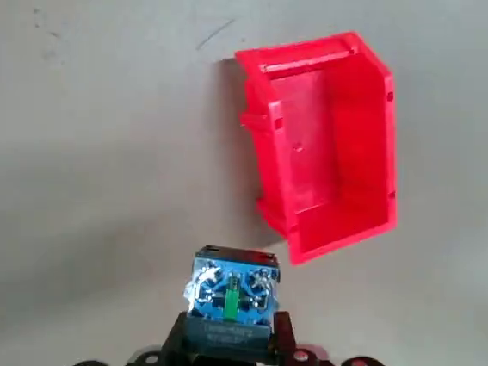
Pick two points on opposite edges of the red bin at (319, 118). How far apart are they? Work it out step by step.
True size ≈ 18.0 cm
Edges: (307, 41), (341, 247)
Apparent size = √((341 - 307)² + (247 - 41)²) = 209 px
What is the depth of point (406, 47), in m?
0.347
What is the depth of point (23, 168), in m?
0.263
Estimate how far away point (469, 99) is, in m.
0.397
